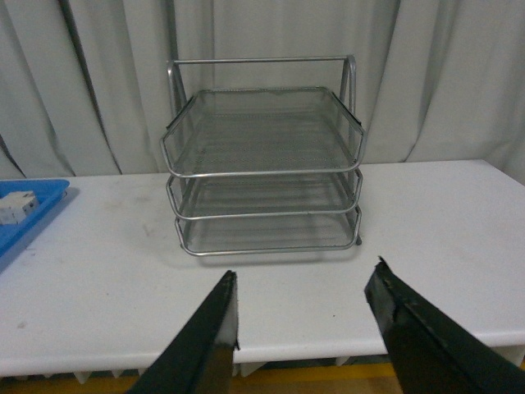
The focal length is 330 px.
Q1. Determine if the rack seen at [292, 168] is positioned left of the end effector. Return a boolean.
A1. false

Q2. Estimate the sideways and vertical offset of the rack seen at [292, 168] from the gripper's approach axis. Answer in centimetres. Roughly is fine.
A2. The gripper should go 3 centimetres to the right and 10 centimetres down.

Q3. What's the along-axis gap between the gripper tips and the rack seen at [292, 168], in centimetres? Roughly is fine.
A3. The rack seen at [292, 168] is 30 centimetres ahead.

